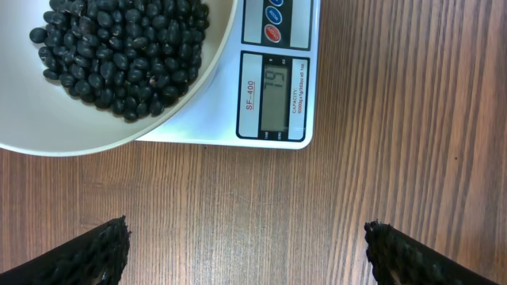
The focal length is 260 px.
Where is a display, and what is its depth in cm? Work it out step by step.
Position in the image: (273, 123)
Endpoints: (273, 131), (275, 65)
Size in pixels = √((275 − 273)² + (131 − 65)²) = 66 px
Physical size ≈ 5.2 cm
Distance from the camera = focal length × physical size ÷ size in pixels = 260 × 5.2 ÷ 66 = 20.5 cm
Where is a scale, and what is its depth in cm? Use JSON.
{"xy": [252, 111], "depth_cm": 20.0}
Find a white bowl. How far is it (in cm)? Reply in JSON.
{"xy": [51, 126], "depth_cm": 14.9}
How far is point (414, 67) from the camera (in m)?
0.222
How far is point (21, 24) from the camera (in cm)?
17.0
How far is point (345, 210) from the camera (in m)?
0.225
